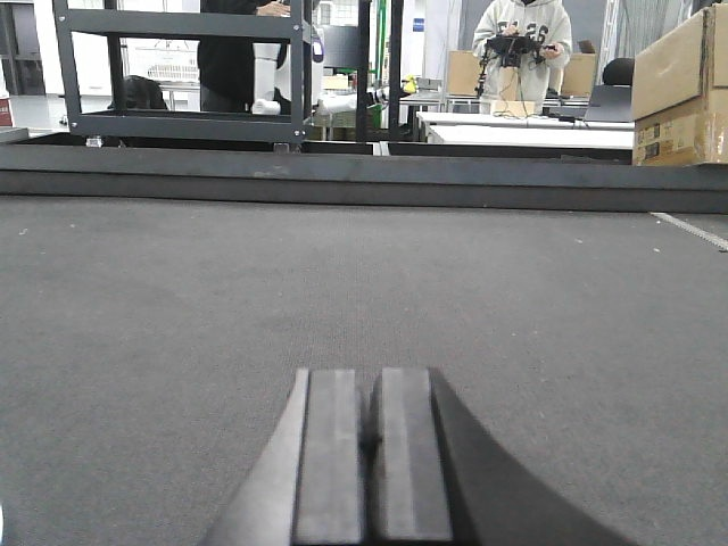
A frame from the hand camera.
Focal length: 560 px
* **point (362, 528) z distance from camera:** 7.4 cm
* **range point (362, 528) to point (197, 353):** 42.5 cm
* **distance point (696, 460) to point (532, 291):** 27.8 cm
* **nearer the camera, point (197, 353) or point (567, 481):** point (567, 481)
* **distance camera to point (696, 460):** 36.0 cm
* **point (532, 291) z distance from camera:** 62.2 cm
